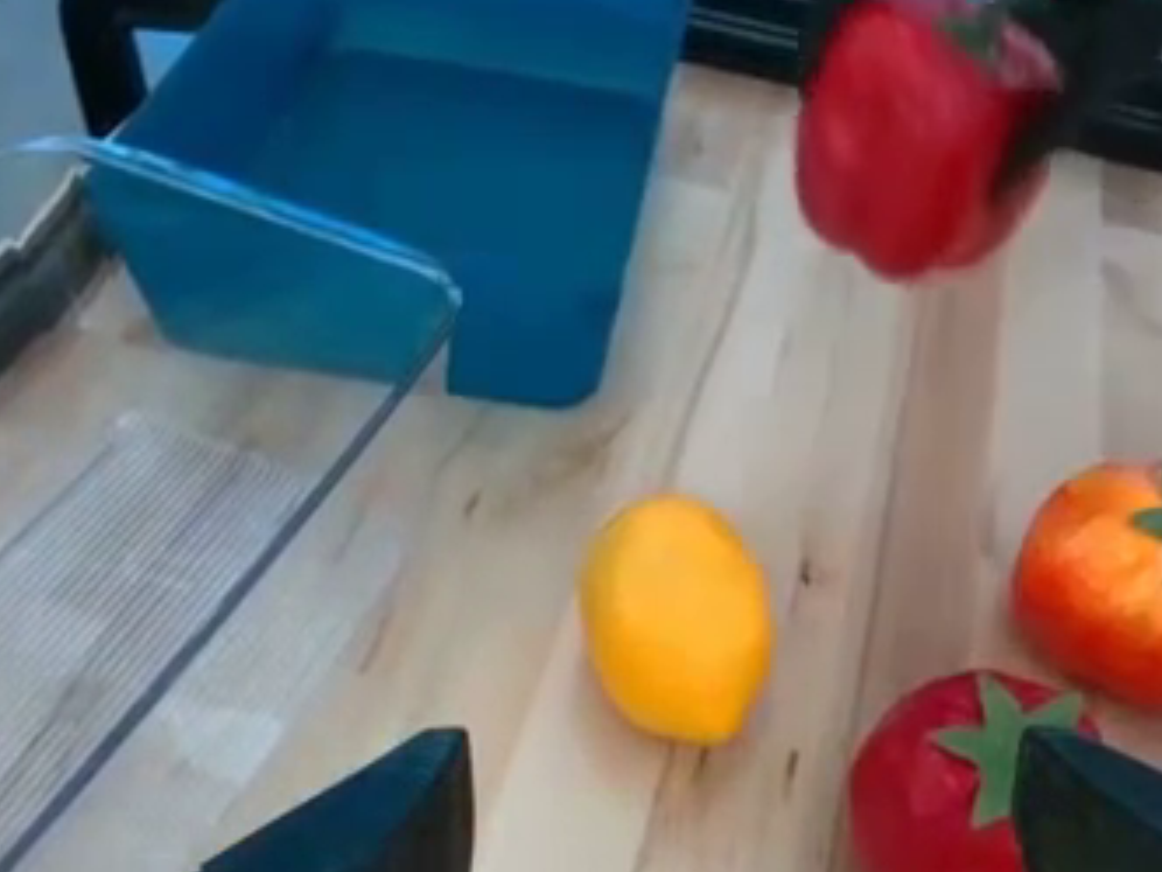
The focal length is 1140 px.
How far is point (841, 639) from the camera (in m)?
0.374
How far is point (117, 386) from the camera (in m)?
0.410
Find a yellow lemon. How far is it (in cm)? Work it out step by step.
Pixel: (673, 600)
Edges: (656, 500), (696, 742)
Size in pixels = sqrt((696 - 656)^2 + (742 - 500)^2) = 245 px
Physical size: about 7.2 cm
Depth = focal length * physical size / size in pixels = 1140 * 7.2 / 245 = 33.5 cm
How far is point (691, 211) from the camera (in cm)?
51.1
